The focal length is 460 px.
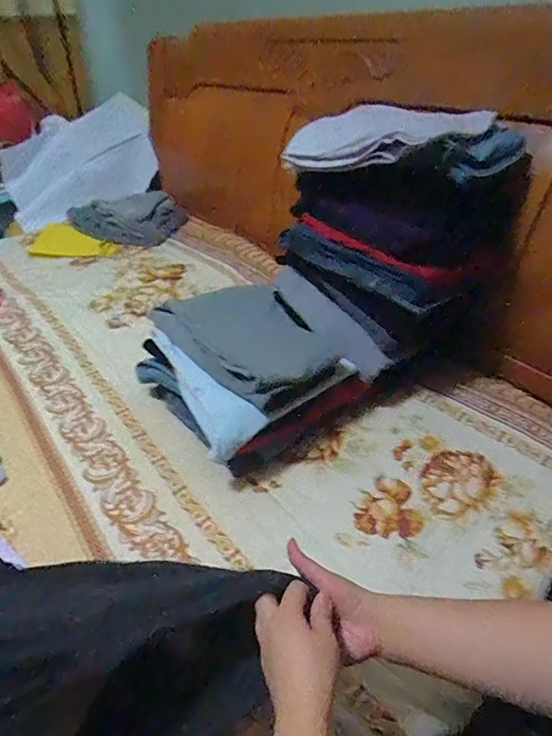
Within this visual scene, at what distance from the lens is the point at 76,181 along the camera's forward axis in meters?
1.761

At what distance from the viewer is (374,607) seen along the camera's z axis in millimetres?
447

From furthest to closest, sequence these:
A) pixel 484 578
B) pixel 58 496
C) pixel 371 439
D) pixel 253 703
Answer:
pixel 371 439 → pixel 58 496 → pixel 484 578 → pixel 253 703

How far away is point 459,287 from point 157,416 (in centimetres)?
60.1

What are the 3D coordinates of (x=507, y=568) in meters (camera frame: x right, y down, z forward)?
(0.312, 0.270, 0.624)

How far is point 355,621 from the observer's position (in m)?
0.441

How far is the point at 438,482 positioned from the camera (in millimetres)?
733

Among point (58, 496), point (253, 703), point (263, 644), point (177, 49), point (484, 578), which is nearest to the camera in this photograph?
point (263, 644)

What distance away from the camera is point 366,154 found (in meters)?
0.760

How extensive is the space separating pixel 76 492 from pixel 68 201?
137.5 cm

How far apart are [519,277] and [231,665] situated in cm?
68.7

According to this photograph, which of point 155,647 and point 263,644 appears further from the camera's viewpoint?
point 155,647

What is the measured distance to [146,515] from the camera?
0.706 meters

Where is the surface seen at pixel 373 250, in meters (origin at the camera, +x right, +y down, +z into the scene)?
(0.171, -0.206, 0.810)

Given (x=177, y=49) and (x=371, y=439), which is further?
(x=177, y=49)

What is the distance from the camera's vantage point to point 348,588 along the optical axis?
467 millimetres

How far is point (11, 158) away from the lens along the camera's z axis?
182.8cm

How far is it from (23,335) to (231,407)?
0.644 metres

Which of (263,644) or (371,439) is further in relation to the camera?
(371,439)

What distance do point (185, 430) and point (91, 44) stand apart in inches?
83.32

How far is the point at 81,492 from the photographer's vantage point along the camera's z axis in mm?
739

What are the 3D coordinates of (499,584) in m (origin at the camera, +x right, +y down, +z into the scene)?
(0.296, 0.286, 0.611)

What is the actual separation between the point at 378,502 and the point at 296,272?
1.551ft
